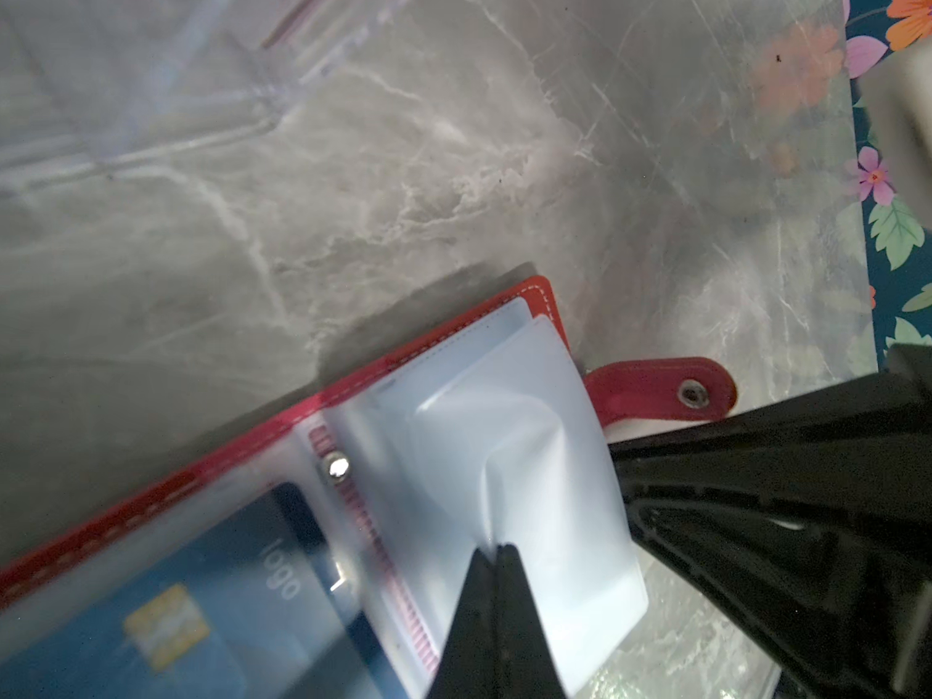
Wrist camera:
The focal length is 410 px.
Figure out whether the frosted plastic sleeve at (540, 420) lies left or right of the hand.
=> The frosted plastic sleeve at (540, 420)? right.
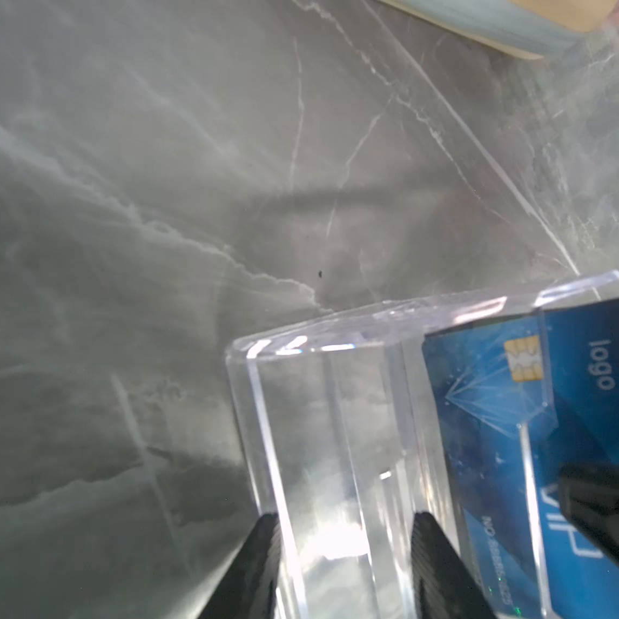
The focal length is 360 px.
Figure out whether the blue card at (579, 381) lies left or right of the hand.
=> The blue card at (579, 381)? right.
